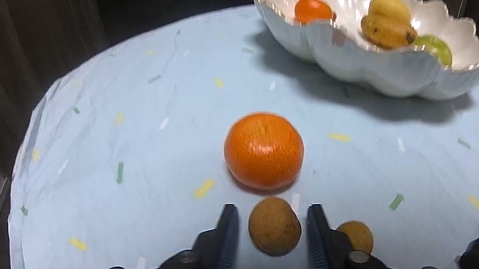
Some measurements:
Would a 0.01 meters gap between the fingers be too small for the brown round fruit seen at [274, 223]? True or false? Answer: True
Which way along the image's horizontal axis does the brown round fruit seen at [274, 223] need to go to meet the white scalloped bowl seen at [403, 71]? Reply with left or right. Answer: Right
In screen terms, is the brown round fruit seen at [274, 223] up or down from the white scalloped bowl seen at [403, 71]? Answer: Down
